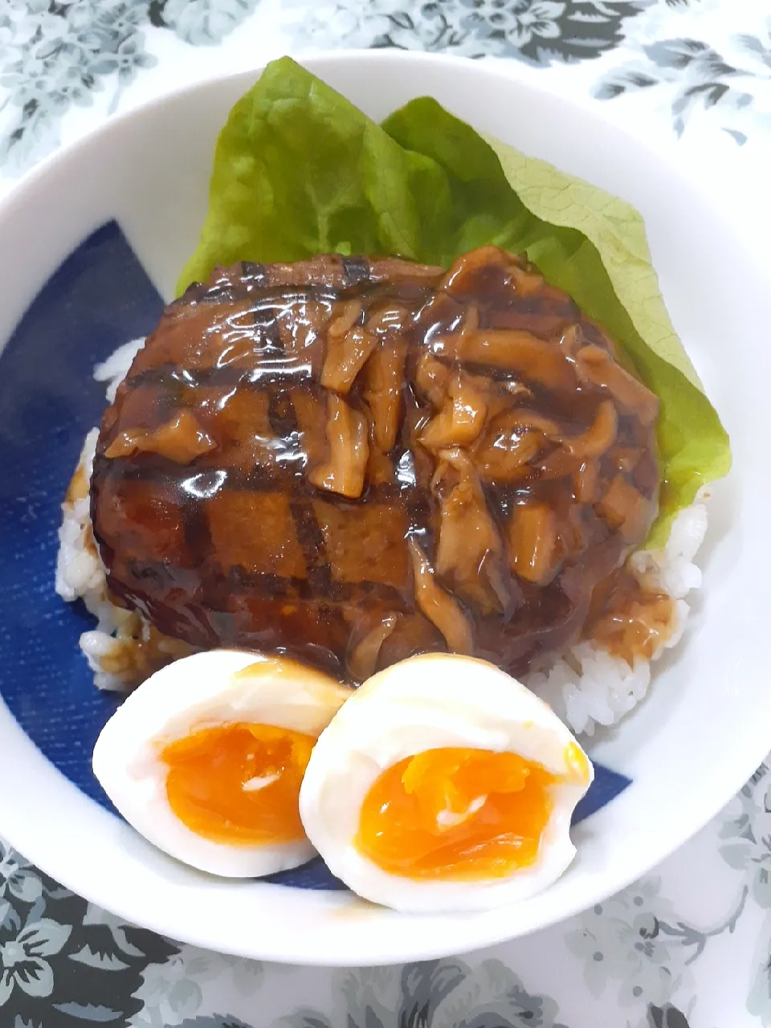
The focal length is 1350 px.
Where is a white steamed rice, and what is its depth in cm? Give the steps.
Position in the image: (565, 679)
Edge pixels: (62, 550), (679, 638)
Apparent size = √((679 − 62)² + (638 − 550)²) = 623 px
Actual size ≈ 12.3 cm
Depth = focal length × actual size / apparent size = 1350 × 12.3 / 623 = 26.7 cm
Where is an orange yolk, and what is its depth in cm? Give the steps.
Position in the image: (456, 815)
Edge pixels: (360, 828), (551, 803)
Apparent size = √((551 − 360)² + (828 − 803)²) = 193 px
Actual size ≈ 3.3 cm
Depth = focal length × actual size / apparent size = 1350 × 3.3 / 193 = 23.1 cm
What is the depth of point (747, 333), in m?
0.264
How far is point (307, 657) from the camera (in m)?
0.244
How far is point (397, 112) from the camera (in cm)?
27.4
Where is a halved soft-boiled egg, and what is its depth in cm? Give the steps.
Position in the image: (444, 788)
Edge pixels: (300, 792), (588, 785)
Apparent size = √((588 − 300)² + (792 − 785)²) = 288 px
Actual size ≈ 4.9 cm
Depth = focal length × actual size / apparent size = 1350 × 4.9 / 288 = 23.0 cm
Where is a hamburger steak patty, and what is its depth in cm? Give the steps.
Position in the image: (375, 465)
Edge pixels: (91, 481), (650, 452)
Apparent size = √((650 − 91)² + (481 − 452)²) = 560 px
Actual size ≈ 10.0 cm
Depth = focal length × actual size / apparent size = 1350 × 10.0 / 560 = 24.1 cm
